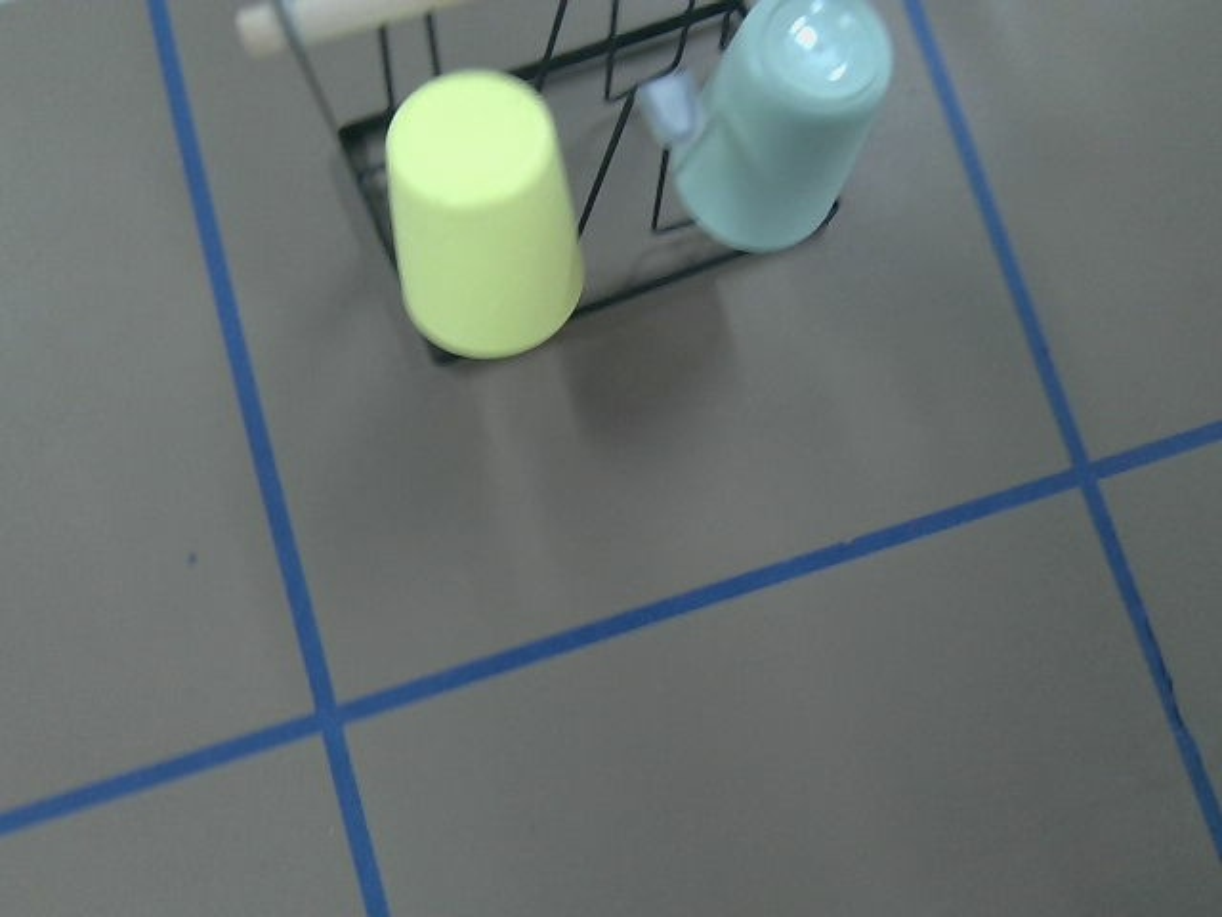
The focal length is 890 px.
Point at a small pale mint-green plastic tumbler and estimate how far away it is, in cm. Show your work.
Position in the image: (791, 100)
Opposite edges: (711, 80), (856, 153)
Size in pixels = sqrt((856 - 711)^2 + (153 - 80)^2) = 162 px
True size: about 6.2 cm
Distance from the camera = focal length * true size / size in pixels = 890 * 6.2 / 162 = 34.1 cm
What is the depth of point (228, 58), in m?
0.471
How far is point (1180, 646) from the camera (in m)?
0.461
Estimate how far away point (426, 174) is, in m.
0.296
